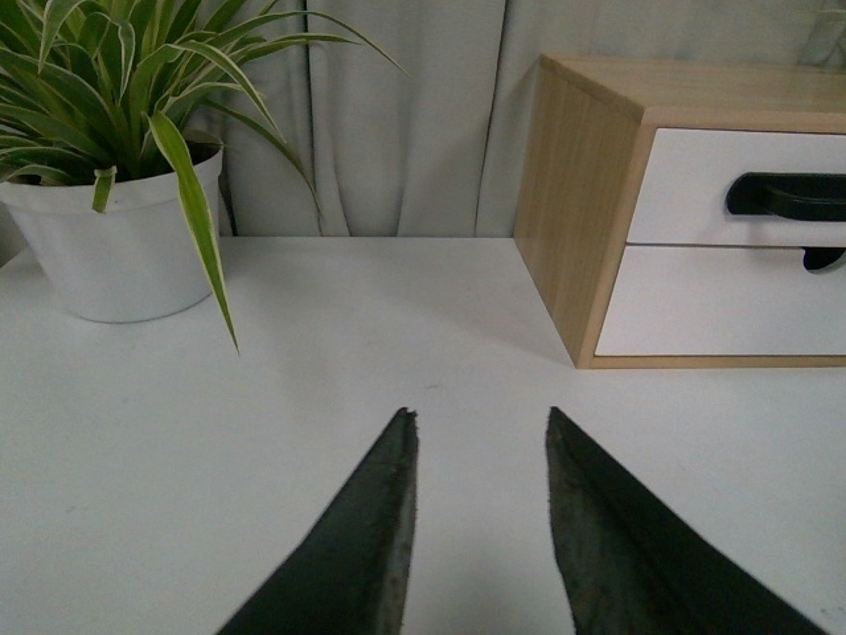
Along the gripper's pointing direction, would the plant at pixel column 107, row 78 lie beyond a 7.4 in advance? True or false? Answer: true
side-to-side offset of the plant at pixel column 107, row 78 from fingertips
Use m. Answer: left 0.228 m
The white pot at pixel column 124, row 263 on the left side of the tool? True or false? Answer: true
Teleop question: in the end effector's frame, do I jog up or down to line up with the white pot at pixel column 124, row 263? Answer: down
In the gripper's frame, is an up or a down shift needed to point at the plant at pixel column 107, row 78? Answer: up
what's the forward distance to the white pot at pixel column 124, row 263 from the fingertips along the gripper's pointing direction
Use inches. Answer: roughly 12.4 in
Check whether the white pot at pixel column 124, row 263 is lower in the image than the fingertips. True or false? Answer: false
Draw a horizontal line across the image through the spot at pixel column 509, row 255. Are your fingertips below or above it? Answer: below
